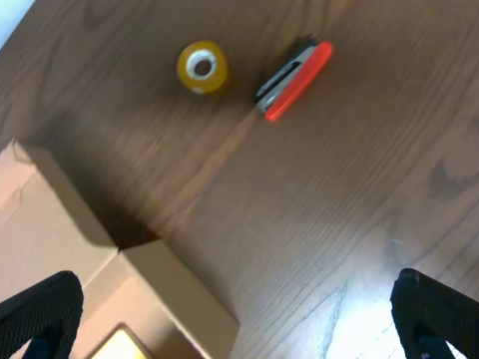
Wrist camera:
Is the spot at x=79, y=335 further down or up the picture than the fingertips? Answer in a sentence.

In the picture, the spot at x=79, y=335 appears further down.

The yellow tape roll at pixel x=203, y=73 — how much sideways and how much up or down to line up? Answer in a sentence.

The gripper is lined up with the yellow tape roll at pixel x=203, y=73 once it moves 3.8 cm to the left and 2.5 cm up.

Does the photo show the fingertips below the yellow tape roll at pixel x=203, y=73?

Yes.

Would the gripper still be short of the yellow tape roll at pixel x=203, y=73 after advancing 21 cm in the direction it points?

Yes

